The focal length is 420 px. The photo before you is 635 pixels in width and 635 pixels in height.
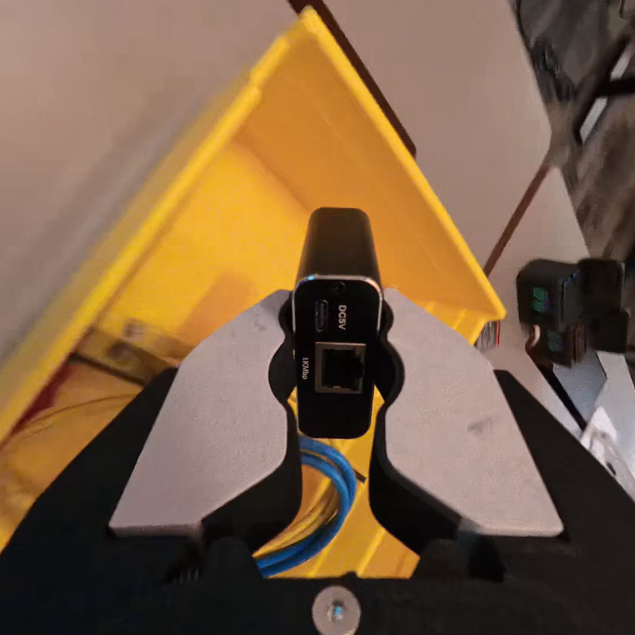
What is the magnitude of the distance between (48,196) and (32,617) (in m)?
0.196

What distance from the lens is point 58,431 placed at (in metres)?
0.215

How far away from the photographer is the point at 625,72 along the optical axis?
197.9 cm

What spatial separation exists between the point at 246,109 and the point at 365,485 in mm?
235

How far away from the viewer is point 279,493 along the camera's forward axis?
0.072 metres

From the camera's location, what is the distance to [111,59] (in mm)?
203

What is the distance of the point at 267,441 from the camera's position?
7.7 centimetres

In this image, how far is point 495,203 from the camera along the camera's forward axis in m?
0.408

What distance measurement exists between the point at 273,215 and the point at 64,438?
0.171m

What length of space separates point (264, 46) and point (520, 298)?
1.283 ft

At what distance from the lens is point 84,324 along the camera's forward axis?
130 mm

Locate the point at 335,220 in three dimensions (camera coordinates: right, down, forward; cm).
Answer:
(0.6, -3.1, 13.2)

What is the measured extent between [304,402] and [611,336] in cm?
53.9

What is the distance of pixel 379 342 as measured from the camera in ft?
0.356

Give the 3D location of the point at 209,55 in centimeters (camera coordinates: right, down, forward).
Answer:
(-5.6, -13.9, 22.7)

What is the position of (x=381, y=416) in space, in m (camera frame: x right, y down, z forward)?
(0.013, 0.020, 0.082)

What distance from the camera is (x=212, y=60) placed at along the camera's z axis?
228 mm
